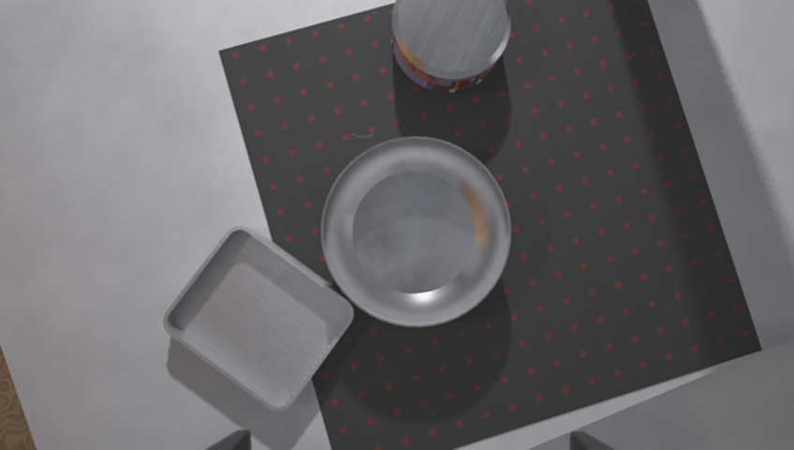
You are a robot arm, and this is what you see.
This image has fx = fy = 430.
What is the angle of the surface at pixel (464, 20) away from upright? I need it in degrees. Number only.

90

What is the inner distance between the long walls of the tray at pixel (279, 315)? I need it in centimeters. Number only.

8.8

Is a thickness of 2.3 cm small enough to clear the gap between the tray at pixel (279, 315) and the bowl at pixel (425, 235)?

No.

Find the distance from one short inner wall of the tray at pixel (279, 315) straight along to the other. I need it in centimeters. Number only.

10.5

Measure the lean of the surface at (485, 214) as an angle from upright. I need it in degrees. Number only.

43

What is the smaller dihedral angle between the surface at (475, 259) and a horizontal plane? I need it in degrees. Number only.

42

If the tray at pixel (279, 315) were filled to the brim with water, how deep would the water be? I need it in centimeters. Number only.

1.2

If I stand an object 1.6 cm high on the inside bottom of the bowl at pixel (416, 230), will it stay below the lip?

Yes.

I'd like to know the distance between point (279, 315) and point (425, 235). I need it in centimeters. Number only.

12.4

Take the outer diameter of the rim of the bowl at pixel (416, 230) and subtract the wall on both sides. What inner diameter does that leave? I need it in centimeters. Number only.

12.8

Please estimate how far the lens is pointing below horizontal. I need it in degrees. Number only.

87

